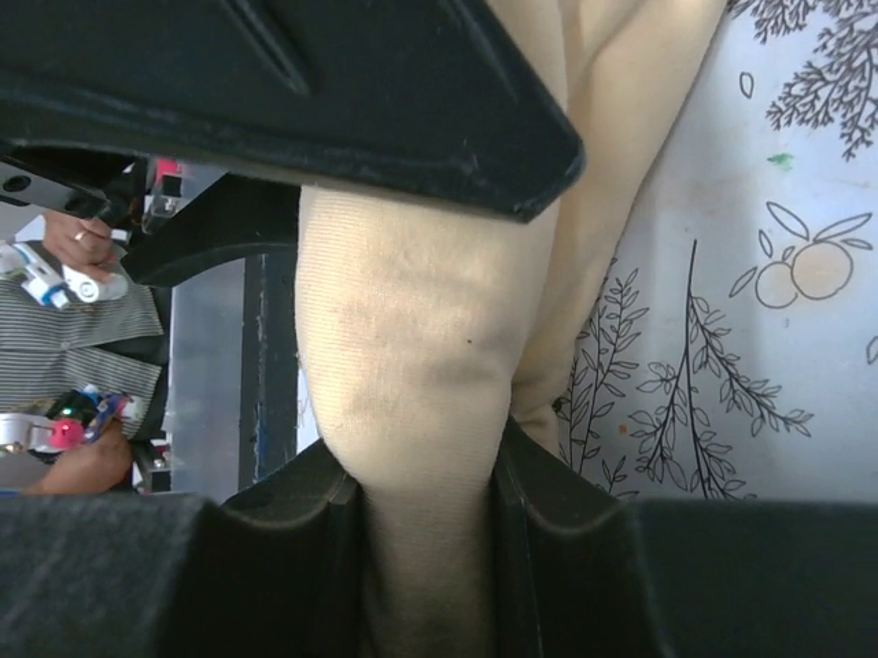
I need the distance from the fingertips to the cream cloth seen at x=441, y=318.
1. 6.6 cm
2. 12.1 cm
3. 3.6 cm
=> 1.
